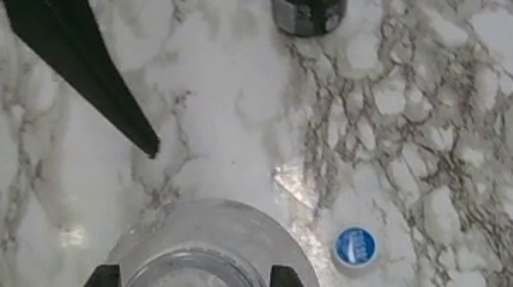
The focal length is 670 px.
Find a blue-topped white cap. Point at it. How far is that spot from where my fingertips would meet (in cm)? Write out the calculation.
Where the fingertips would meet: at (202, 283), depth ≈ 14.9 cm
Blue-topped white cap: at (356, 246), depth ≈ 42.6 cm
Forward = object depth - fingertip depth = 42.6 - 14.9 = 27.7 cm
Right of the fingertips ≈ 8.6 cm
Down from the fingertips ≈ 1.3 cm
Straight-line distance = sqrt(forward^2 + right^2 + down^2) = sqrt(27.7^2 + 8.6^2 + 1.3^2) = 29.0 cm
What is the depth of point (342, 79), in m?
0.486
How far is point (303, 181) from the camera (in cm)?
46.2
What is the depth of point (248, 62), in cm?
50.1
